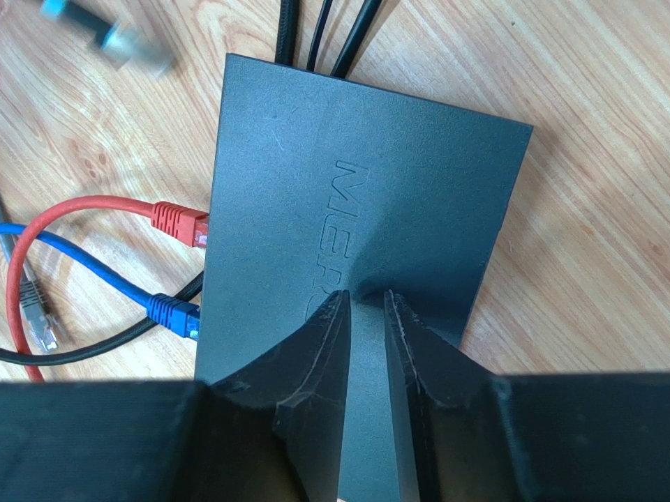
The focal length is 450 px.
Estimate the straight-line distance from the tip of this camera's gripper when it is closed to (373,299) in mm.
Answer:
6

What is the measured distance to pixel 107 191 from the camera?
0.770ft

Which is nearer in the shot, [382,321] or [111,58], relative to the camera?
[382,321]

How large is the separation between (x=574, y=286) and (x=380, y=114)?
8.8 centimetres

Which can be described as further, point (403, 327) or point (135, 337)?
point (135, 337)

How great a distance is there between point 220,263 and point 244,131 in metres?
0.050

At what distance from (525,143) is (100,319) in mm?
243

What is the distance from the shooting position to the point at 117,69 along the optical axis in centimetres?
21.2

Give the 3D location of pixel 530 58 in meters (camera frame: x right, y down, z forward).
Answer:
(0.063, -0.062, 0.138)

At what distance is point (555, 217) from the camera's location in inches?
5.75

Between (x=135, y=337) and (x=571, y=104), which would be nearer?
(x=571, y=104)

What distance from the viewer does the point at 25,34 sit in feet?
0.759

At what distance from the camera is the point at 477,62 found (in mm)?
145

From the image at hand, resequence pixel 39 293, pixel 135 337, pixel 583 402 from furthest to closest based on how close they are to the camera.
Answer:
1. pixel 39 293
2. pixel 135 337
3. pixel 583 402

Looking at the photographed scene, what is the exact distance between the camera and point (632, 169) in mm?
133

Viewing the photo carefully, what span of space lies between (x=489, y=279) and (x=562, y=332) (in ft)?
0.104

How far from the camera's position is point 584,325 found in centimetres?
15.0

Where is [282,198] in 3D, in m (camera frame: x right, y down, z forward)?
(-0.017, -0.018, 0.155)

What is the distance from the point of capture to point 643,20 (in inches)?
4.82

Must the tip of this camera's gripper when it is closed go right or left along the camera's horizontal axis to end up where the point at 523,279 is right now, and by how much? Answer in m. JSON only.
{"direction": "right", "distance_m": 0.056}

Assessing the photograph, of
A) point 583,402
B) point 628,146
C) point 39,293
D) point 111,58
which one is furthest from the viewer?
point 39,293

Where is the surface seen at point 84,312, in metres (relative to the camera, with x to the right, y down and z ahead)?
(-0.142, 0.035, 0.268)

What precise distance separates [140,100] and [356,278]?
0.444ft

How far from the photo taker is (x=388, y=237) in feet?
0.483

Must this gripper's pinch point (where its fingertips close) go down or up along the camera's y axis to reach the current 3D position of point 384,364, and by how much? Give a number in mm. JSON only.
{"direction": "down", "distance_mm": 25}

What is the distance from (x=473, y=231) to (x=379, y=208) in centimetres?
3.1

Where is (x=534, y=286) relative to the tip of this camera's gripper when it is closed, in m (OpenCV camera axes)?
(0.059, -0.004, 0.005)
